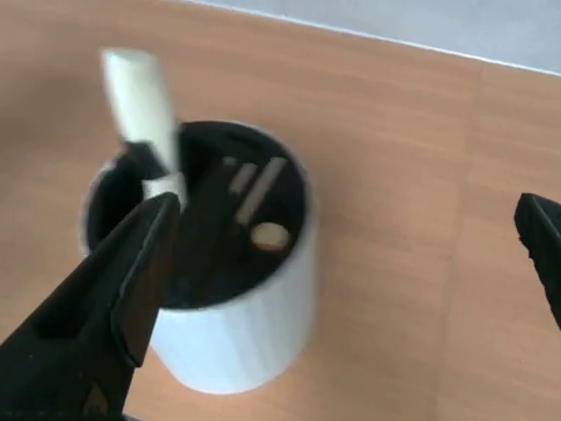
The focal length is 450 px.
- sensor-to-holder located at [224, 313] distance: 11.1 inches
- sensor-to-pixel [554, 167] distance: 21.7 inches
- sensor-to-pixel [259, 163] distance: 13.0 inches
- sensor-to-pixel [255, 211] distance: 12.1 inches
